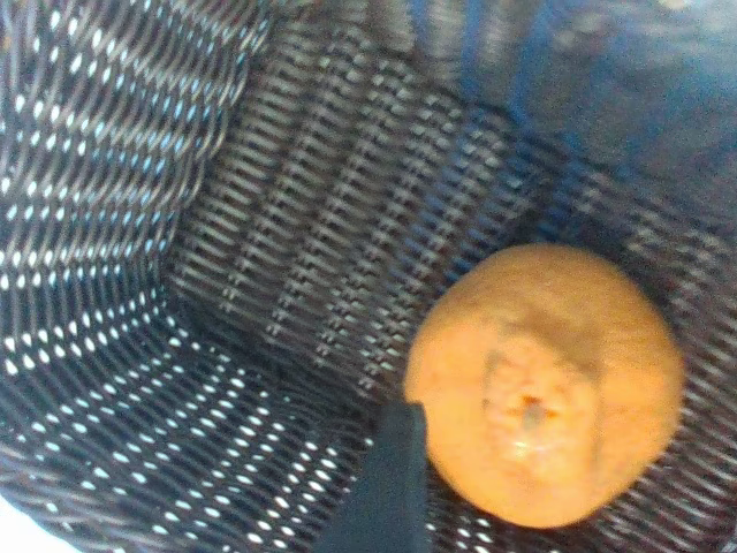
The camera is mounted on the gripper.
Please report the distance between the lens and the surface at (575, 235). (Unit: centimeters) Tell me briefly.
Close to 22.5 cm.

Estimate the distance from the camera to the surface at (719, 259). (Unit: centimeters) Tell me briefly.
21.6 cm from the camera.

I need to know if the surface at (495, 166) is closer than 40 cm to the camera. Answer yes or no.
Yes.

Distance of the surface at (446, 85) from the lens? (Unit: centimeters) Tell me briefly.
The camera is 22.6 cm from the surface at (446, 85).

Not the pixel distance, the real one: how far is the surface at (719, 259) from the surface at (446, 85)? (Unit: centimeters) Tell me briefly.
Somewhere around 11.8 cm.

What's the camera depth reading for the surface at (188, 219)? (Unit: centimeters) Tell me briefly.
25.4 cm, roughly.

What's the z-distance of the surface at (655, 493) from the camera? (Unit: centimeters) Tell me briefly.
22.2 cm, roughly.

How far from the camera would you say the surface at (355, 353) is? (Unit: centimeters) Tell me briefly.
24.5 cm from the camera.

